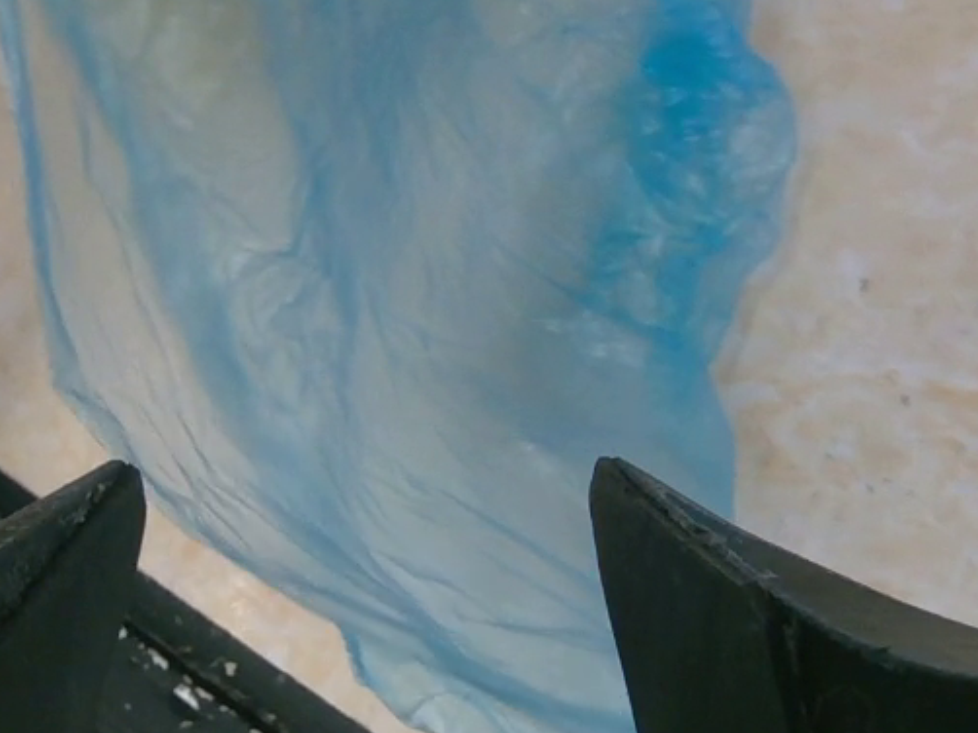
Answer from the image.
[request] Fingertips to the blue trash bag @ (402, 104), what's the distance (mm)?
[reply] 367 millimeters
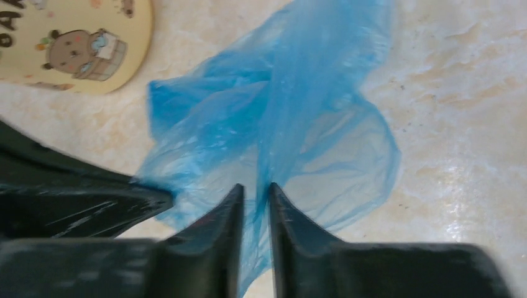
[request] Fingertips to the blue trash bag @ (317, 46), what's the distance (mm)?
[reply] 184 millimeters
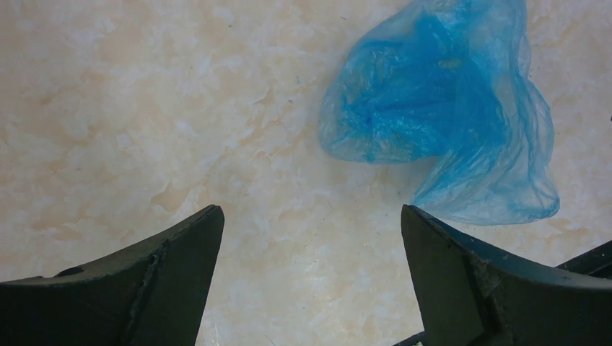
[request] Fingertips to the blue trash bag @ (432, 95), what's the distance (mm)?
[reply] 218 millimeters
